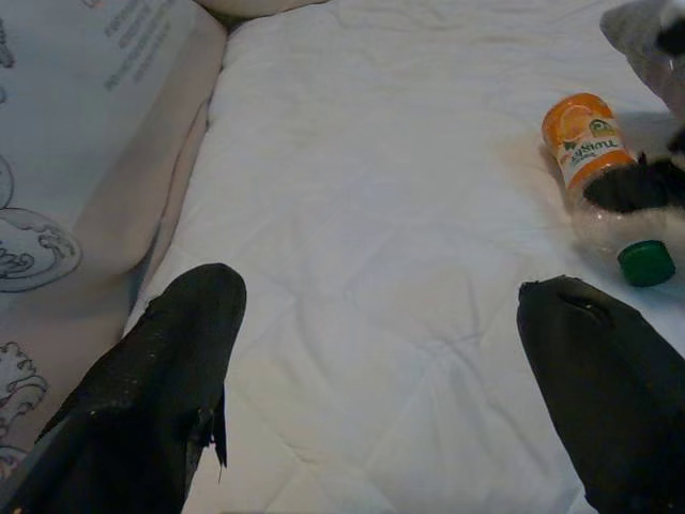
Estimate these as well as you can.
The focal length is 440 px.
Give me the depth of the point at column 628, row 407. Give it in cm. 6.5 cm.
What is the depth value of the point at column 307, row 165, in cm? 49.9 cm.
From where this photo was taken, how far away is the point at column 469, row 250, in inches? 13.9 in.
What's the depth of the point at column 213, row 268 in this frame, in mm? 96 mm.
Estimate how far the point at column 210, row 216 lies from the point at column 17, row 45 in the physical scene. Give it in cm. 23.0 cm.
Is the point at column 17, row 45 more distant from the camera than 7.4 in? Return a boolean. True
